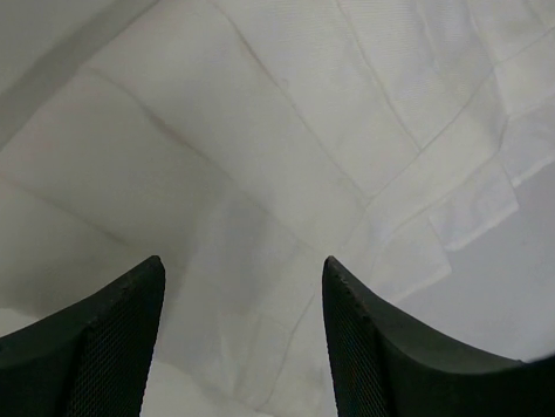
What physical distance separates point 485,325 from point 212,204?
230 millimetres

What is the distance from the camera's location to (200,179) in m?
0.196

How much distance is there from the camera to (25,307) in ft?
0.570

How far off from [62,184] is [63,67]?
0.141ft

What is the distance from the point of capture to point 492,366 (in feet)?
0.213

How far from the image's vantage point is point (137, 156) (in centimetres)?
18.1

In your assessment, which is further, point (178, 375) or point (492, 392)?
point (178, 375)

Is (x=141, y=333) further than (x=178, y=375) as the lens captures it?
No

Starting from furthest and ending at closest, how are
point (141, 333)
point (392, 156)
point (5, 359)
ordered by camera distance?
point (392, 156) > point (141, 333) > point (5, 359)

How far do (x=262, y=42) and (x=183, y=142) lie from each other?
0.055 m

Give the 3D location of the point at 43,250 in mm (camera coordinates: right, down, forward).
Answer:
(-90, 16, 172)

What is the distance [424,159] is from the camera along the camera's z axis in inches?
9.85

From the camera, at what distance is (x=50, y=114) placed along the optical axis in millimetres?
165

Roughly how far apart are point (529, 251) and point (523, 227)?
0.022 metres

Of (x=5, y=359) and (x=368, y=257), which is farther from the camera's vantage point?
(x=368, y=257)

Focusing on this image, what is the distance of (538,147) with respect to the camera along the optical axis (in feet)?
0.962

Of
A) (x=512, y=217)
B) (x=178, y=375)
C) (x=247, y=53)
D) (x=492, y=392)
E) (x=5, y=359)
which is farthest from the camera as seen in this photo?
(x=512, y=217)

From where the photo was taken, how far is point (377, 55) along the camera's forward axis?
0.726 feet

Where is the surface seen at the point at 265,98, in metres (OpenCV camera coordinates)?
(-0.005, -0.048, 0.201)

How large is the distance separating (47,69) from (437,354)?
0.516 feet

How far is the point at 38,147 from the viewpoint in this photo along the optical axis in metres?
0.165

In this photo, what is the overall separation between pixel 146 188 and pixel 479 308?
245 millimetres

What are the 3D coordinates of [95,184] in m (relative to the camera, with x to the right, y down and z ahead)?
(-0.071, -0.009, 0.176)
